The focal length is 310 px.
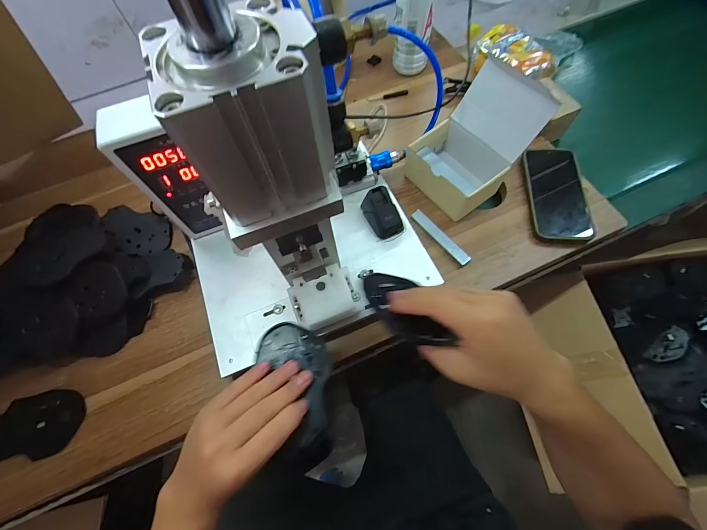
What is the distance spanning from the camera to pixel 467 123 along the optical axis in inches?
18.04

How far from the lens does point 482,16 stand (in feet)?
2.39

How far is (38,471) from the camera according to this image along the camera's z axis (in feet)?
1.21

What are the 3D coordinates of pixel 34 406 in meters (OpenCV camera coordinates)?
(-0.399, 0.177, 0.393)

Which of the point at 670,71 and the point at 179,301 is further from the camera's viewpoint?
the point at 670,71

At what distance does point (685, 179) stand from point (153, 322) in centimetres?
80.3

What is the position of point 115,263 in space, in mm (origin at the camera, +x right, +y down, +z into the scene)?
(-319, -2, 422)

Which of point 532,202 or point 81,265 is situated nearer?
point 81,265

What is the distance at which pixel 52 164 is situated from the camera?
0.60 meters

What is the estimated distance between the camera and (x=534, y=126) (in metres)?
0.40

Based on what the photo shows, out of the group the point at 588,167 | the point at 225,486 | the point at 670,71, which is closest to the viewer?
the point at 225,486

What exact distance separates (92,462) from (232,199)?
16.37 inches

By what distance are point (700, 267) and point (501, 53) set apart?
58.8 cm

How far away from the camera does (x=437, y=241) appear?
0.46 metres

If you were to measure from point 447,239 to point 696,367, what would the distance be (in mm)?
477

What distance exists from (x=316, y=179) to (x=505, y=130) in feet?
1.19

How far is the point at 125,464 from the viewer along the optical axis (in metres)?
0.38

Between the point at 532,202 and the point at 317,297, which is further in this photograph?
the point at 532,202

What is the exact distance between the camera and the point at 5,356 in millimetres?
399

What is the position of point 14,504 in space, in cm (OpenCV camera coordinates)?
(-38.9, 27.5, 36.1)

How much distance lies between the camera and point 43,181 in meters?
0.59

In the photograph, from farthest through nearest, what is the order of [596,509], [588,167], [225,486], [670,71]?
[588,167]
[670,71]
[596,509]
[225,486]

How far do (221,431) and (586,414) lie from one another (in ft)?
0.99
